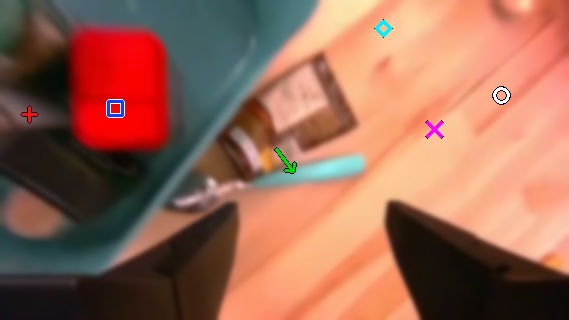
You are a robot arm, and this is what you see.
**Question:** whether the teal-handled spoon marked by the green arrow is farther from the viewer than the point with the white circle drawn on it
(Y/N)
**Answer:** N.

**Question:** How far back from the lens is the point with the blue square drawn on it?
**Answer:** 0.157 meters.

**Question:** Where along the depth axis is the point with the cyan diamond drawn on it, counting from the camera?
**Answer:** 0.276 meters.

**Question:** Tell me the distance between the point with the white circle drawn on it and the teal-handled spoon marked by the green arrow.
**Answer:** 0.248 meters.

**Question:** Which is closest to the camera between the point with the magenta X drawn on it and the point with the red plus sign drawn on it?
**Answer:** The point with the red plus sign drawn on it.

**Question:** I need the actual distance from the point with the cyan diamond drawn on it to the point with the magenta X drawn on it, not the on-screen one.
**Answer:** 0.114 meters.

